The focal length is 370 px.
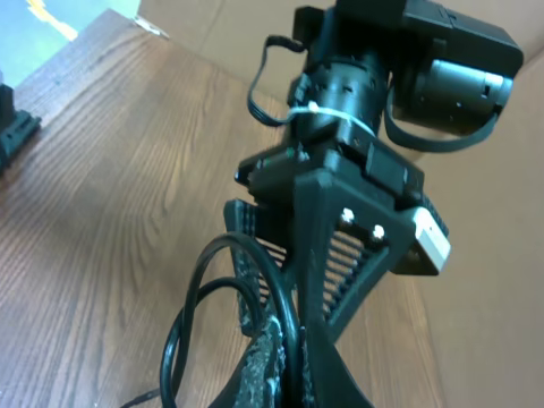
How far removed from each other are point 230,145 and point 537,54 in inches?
27.70

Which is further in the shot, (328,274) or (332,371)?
(328,274)

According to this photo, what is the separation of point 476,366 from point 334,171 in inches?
24.02

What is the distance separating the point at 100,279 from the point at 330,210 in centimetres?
39.6

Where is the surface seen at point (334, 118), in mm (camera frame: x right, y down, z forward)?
(33, -45, 191)

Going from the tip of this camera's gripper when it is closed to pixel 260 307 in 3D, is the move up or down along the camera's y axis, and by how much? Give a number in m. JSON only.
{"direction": "down", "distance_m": 0.023}

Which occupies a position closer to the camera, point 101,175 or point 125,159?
point 101,175

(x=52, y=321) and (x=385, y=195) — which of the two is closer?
(x=385, y=195)

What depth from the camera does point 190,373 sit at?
0.45 meters

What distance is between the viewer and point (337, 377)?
63 mm

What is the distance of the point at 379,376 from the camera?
58.2 cm

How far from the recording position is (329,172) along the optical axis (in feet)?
0.52

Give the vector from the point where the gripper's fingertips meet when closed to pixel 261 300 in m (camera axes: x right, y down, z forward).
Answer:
(-0.013, 0.020, 0.115)

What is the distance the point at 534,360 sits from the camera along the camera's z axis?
51.7cm

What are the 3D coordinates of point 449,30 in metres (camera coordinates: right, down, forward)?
(0.097, -0.096, 0.193)

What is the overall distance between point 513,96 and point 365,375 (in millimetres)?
671

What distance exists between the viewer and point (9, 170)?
0.49 metres

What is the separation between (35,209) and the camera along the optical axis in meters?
0.48

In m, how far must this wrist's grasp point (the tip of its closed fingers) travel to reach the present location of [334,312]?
0.08

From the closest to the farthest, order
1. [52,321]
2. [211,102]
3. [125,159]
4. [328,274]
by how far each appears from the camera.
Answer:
[328,274] < [52,321] < [125,159] < [211,102]

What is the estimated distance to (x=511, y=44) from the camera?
0.639 feet

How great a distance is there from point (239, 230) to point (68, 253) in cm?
34.1

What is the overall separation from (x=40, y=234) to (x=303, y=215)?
42.0 centimetres

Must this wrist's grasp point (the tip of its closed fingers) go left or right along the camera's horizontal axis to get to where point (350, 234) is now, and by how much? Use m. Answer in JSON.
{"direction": "right", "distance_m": 0.030}

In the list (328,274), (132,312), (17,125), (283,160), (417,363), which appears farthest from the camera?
(417,363)

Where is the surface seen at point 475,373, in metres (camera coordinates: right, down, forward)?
(0.341, 0.285, 0.589)

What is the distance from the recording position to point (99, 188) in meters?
0.54
